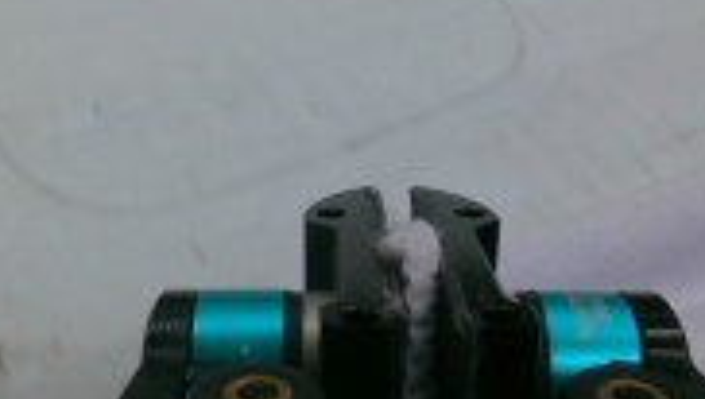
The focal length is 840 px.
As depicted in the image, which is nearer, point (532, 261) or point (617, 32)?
point (532, 261)

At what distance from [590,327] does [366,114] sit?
0.395 ft

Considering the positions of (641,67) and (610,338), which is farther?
(641,67)

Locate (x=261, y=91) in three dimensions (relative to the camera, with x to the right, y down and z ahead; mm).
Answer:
(-21, -25, 192)

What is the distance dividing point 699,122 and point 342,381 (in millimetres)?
186

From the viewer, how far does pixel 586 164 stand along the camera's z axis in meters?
0.211

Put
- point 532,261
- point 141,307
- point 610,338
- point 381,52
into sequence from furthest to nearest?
point 381,52, point 532,261, point 141,307, point 610,338

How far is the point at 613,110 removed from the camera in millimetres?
227

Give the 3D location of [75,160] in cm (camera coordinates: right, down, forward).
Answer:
(-5.5, -0.8, 16.5)

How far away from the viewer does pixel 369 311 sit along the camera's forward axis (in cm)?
8.3

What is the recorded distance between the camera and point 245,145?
7.14 inches

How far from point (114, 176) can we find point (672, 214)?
126 millimetres

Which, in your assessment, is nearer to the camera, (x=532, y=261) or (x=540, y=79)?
(x=532, y=261)

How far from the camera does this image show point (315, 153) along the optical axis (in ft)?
0.609

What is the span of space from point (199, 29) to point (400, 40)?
2.06 inches

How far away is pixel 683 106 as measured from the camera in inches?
9.34

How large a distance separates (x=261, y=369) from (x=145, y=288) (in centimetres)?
8.4

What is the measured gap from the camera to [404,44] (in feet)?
0.711

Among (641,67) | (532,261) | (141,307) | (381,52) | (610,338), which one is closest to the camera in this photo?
(610,338)

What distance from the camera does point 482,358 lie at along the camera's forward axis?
0.079 metres

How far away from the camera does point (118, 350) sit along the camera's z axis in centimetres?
14.5

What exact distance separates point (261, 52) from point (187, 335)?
0.126 metres

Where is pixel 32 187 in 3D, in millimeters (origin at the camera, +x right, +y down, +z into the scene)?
(-62, -2, 159)
